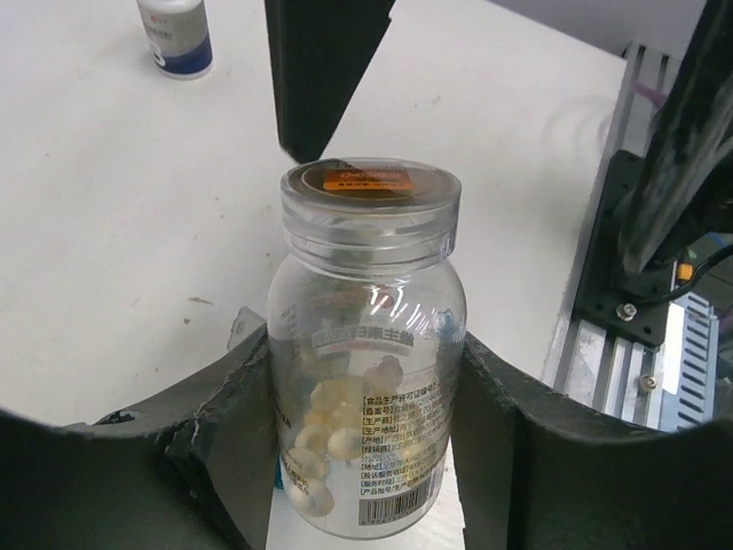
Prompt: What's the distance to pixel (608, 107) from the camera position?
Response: 18.4 in

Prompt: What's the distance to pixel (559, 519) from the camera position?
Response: 2.4 in

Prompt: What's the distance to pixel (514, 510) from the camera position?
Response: 2.9 in

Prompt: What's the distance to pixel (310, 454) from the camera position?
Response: 4.3 in

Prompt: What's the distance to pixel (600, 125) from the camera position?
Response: 17.8 in

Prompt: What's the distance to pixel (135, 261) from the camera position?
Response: 12.1 in

